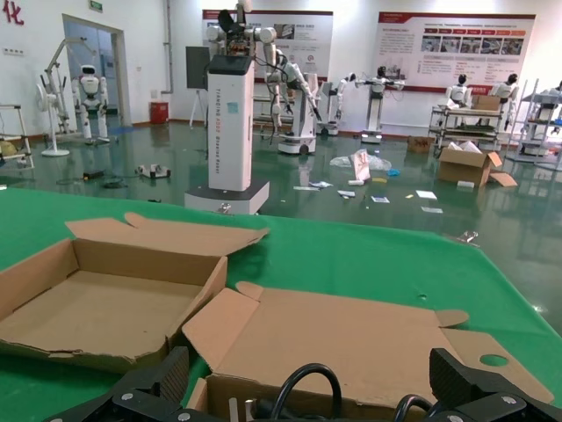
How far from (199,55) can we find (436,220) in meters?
5.468

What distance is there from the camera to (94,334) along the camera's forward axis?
399 millimetres

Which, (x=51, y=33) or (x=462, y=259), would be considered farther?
(x=51, y=33)

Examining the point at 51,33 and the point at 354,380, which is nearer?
the point at 354,380

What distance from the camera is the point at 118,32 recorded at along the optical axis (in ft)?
19.943

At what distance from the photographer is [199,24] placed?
6.636 metres

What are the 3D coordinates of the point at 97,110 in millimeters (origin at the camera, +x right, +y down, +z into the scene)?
(-3060, -1700, 5644)

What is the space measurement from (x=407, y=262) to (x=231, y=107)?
213.6 cm

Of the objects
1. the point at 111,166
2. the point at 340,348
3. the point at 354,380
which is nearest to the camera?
the point at 354,380

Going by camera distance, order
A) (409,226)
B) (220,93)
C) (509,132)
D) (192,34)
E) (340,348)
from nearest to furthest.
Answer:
(340,348) < (220,93) < (409,226) < (509,132) < (192,34)

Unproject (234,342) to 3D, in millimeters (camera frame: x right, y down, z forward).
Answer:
(-49, 130, 346)

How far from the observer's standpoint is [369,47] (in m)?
6.399

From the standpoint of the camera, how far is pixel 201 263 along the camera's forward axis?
49.9 cm

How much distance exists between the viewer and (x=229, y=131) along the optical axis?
100.03 inches

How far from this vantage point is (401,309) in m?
0.470

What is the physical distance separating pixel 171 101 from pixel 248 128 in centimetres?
532.1

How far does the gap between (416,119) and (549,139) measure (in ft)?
7.002

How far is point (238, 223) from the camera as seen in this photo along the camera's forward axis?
745 mm

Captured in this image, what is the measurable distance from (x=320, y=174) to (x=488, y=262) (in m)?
3.892

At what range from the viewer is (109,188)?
141.48 inches

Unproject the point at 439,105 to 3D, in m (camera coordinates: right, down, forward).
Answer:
(2.819, -1.945, 6.154)

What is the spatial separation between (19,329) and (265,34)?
103.93 inches

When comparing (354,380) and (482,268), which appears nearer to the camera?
(354,380)
